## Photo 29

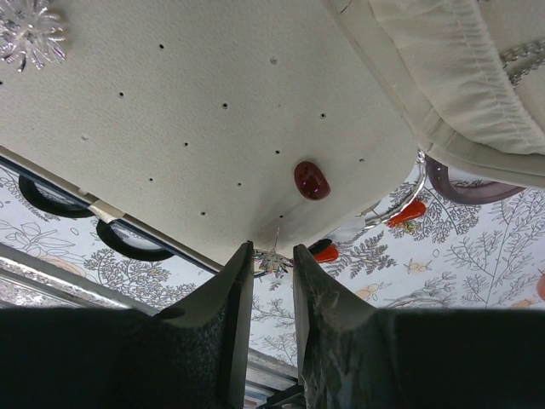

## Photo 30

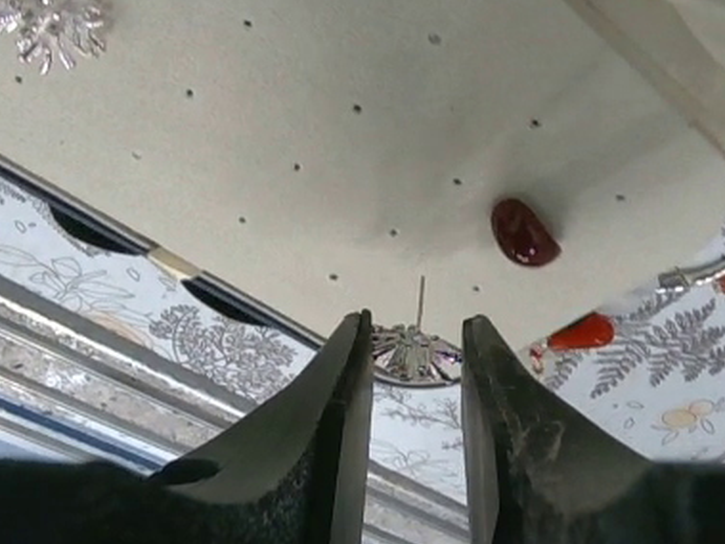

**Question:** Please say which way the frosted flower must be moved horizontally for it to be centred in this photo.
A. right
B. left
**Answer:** A

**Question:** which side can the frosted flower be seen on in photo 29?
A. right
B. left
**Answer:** B

